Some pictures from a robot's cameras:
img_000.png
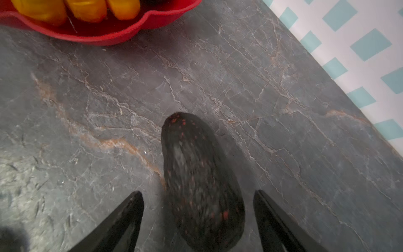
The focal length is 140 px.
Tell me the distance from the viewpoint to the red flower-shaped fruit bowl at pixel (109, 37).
around 0.101 m

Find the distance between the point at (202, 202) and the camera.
around 0.081 m

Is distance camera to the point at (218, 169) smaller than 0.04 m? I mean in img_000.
no

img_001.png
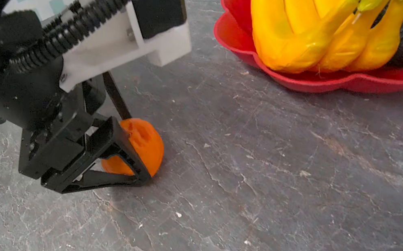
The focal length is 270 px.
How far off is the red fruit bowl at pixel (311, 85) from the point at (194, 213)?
around 0.141 m

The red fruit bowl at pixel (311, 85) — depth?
around 0.256 m

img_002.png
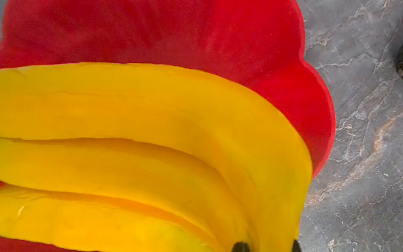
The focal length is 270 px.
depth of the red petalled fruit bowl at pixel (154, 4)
around 0.230 m

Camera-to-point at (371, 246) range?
around 0.219 m

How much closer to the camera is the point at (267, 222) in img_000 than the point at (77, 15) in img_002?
0.151 m

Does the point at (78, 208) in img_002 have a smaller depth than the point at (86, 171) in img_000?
no

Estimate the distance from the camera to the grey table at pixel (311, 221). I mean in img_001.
around 0.225 m

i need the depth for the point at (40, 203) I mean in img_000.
around 0.103 m

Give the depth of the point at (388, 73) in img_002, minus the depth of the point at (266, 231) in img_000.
0.133 m

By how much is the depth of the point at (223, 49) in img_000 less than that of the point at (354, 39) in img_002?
0.029 m

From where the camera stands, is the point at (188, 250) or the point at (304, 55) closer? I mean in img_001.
the point at (188, 250)

